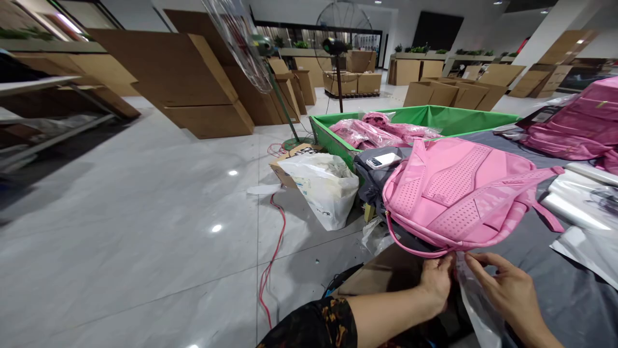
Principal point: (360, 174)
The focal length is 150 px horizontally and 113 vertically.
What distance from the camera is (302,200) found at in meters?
1.312

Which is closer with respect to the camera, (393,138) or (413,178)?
(413,178)

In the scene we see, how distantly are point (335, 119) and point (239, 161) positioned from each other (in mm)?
1304

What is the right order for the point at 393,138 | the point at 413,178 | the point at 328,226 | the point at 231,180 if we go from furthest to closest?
the point at 231,180, the point at 393,138, the point at 328,226, the point at 413,178

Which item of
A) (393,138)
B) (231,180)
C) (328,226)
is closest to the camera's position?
(328,226)

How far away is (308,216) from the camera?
1180mm

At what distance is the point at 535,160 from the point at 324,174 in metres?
1.022

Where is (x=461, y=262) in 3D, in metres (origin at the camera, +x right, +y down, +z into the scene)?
(0.208, 0.239, 0.311)

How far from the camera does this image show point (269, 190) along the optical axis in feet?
4.551

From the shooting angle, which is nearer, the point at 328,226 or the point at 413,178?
the point at 413,178

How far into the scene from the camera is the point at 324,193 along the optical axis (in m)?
0.870

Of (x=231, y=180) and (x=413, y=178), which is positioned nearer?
(x=413, y=178)

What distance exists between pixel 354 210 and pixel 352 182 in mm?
538

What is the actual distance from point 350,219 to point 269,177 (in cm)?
101.8

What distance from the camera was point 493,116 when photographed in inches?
61.67

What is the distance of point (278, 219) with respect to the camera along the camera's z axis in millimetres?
1162

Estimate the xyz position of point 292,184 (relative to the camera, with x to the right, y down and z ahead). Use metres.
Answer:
(-0.637, 0.116, 1.436)

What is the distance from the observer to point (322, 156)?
90.3 centimetres

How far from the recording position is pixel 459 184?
44.3cm

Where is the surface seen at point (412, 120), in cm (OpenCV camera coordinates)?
(80.8, -110.4, 230.0)

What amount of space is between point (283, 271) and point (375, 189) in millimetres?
913

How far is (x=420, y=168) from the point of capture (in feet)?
1.463

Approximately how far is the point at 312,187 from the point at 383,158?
0.493m
